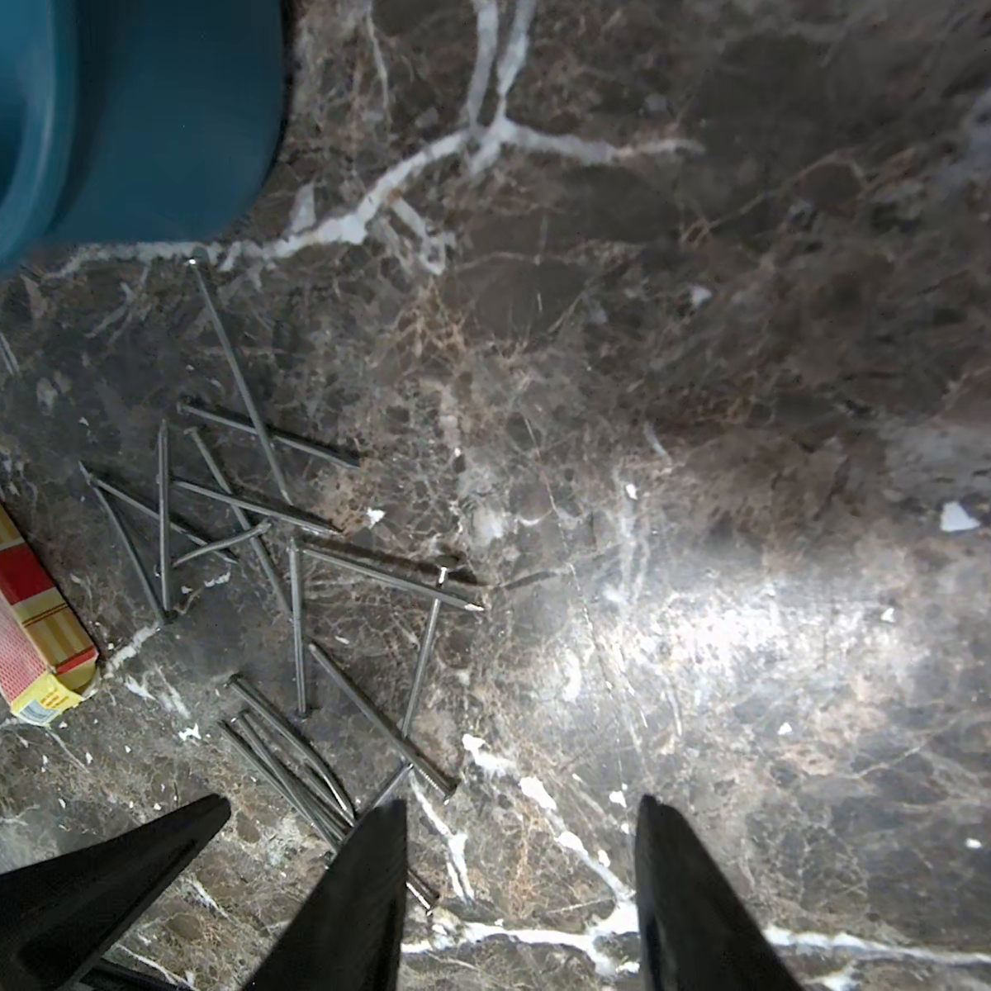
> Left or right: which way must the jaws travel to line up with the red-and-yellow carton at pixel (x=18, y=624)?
left
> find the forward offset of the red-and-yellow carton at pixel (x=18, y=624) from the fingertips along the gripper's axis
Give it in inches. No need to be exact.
6
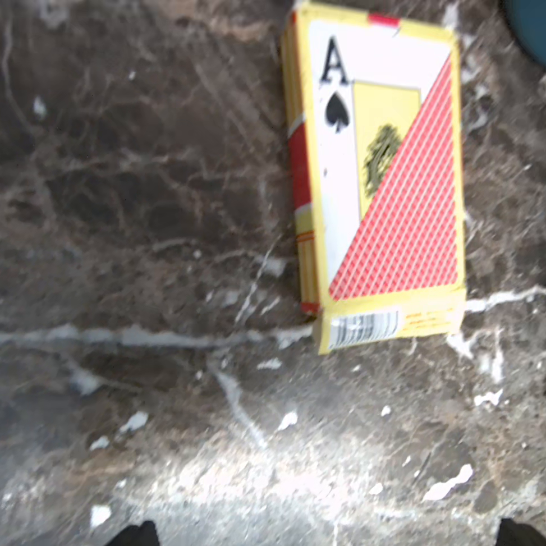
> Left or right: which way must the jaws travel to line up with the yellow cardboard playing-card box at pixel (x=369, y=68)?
right
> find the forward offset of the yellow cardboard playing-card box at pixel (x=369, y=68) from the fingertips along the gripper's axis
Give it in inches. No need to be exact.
4
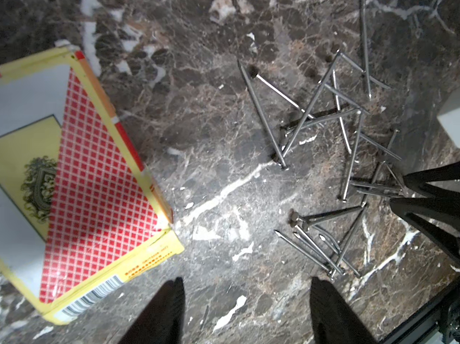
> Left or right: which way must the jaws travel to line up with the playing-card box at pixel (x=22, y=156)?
left
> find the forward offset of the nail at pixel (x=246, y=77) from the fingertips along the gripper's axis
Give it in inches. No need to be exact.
4
